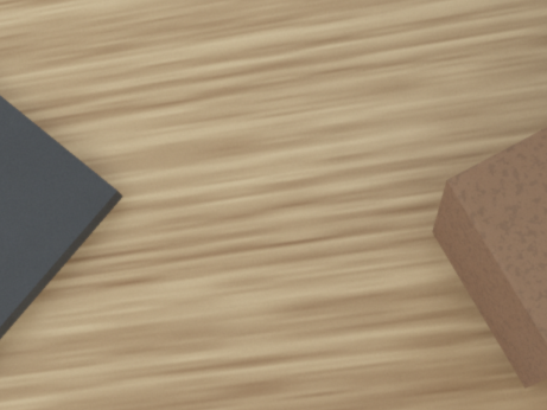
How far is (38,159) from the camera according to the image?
0.854 ft

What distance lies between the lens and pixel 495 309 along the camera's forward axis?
220mm

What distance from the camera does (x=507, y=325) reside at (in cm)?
21.6

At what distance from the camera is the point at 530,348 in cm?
20.5

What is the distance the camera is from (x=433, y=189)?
252mm

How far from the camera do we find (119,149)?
265mm

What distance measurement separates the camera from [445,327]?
24.0 cm

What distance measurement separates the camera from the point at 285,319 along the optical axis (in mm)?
245
